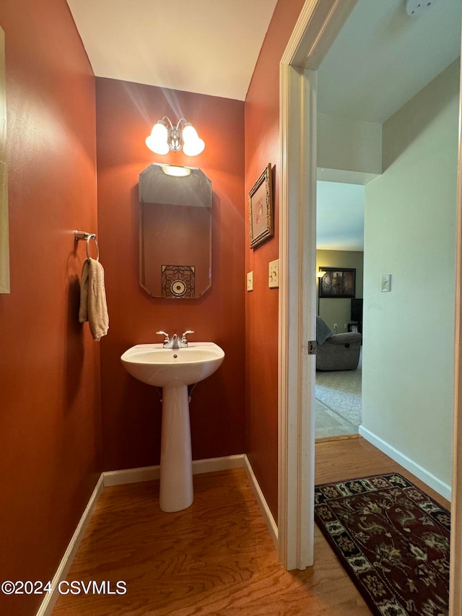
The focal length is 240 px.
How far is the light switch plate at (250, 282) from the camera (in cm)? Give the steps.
Opposite edges: (249, 271), (249, 291)
Actual size ≈ 12.4 cm
Size in pixels = 291 − 271 = 20 px
Distance = focal length × actual size ÷ size in pixels = 240 × 12.4 ÷ 20 = 148.8 cm
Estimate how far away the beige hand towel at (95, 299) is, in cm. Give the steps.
Opposite edges: (94, 259), (94, 340)
Actual size ≈ 38.6 cm
Size in pixels = 340 − 259 = 81 px
Distance = focal length × actual size ÷ size in pixels = 240 × 38.6 ÷ 81 = 114.4 cm
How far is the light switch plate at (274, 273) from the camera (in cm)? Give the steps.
Opposite edges: (273, 260), (273, 288)
Actual size ≈ 12.9 cm
Size in pixels = 288 − 260 = 28 px
Distance = focal length × actual size ÷ size in pixels = 240 × 12.9 ÷ 28 = 110.6 cm
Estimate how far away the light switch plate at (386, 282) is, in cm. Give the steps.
Opposite edges: (386, 274), (386, 292)
Actual size ≈ 13.7 cm
Size in pixels = 292 − 274 = 18 px
Distance = focal length × actual size ÷ size in pixels = 240 × 13.7 ÷ 18 = 182.7 cm
